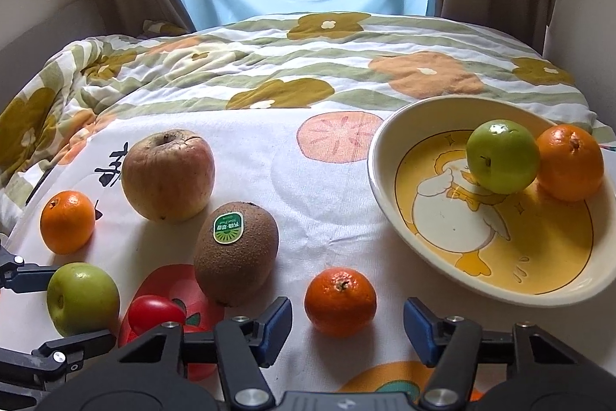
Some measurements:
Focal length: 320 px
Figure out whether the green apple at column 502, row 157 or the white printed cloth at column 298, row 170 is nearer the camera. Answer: the green apple
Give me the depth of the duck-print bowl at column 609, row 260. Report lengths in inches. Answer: about 6.1 in
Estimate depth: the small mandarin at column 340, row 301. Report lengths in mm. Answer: about 147 mm
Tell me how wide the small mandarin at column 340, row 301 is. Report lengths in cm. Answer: about 3.6 cm
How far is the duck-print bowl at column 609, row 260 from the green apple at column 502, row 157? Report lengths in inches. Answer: about 4.0 in
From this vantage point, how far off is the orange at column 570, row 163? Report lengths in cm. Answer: about 18.4 cm
